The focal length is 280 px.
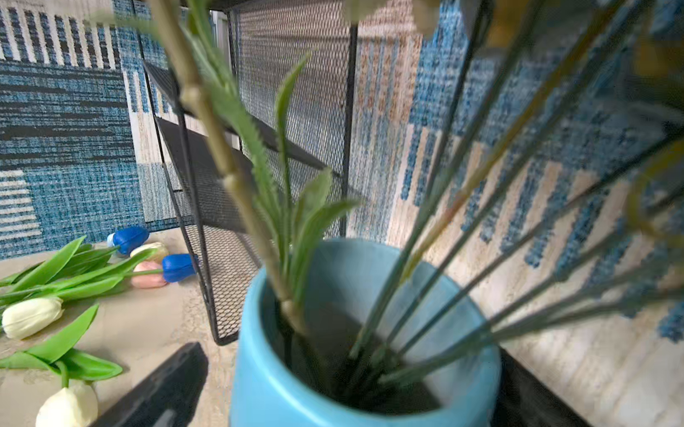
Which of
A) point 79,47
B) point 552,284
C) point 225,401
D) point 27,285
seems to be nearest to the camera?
point 552,284

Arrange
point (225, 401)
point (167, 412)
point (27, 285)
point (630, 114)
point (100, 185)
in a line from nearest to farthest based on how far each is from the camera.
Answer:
point (167, 412) < point (630, 114) < point (225, 401) < point (27, 285) < point (100, 185)

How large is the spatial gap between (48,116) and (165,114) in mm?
150

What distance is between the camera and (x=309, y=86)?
0.330m

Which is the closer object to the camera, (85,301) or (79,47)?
(85,301)

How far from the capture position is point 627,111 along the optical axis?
0.128 m

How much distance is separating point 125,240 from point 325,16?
0.379 metres

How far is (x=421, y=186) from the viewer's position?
0.751ft

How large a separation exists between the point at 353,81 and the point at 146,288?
364 mm

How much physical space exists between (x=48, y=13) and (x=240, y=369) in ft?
1.856

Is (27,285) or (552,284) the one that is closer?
(552,284)

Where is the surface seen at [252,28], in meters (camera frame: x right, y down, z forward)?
(-0.134, -0.260, 0.412)

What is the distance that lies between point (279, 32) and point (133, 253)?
0.345 metres

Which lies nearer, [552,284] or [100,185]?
[552,284]

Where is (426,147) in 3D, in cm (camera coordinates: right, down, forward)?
(6.6, -4.9, 21.9)

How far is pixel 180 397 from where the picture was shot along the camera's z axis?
0.083 m

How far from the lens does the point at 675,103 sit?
116mm

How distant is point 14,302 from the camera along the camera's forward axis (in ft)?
1.036

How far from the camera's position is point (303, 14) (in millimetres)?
314

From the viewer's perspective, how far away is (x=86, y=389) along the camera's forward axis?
0.782 feet

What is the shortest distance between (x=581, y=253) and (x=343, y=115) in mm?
220

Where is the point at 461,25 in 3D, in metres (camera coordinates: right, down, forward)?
(0.078, -0.116, 0.180)

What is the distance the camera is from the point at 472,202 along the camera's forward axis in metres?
0.197
